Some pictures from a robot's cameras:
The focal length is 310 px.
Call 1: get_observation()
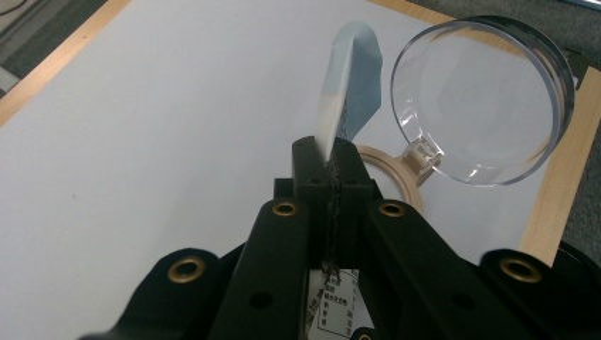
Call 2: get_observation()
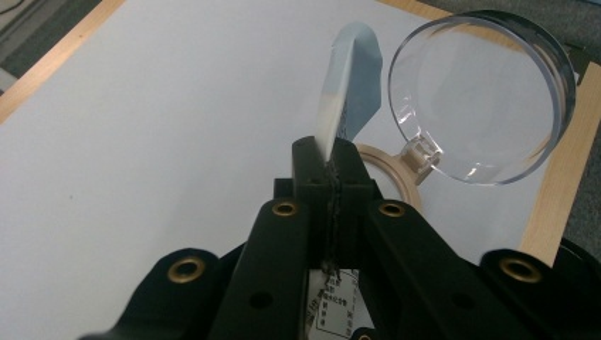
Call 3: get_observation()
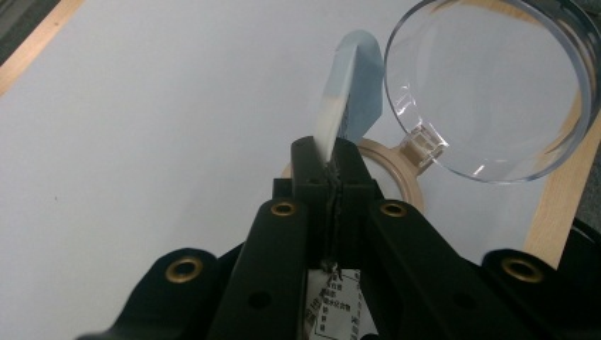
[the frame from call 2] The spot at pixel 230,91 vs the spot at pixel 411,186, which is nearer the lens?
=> the spot at pixel 411,186
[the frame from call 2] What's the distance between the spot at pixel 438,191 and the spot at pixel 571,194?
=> around 12.1 cm
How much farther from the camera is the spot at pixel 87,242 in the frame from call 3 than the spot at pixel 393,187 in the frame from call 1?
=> 7.0 cm
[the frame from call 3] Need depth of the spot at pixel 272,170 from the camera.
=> around 27.4 cm
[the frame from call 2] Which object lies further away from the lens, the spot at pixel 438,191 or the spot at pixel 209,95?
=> the spot at pixel 209,95
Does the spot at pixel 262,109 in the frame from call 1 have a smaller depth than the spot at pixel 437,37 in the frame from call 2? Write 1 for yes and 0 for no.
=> 0
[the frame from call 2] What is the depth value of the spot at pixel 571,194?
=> around 27.6 cm
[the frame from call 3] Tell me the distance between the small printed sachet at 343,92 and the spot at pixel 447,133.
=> around 6.4 cm
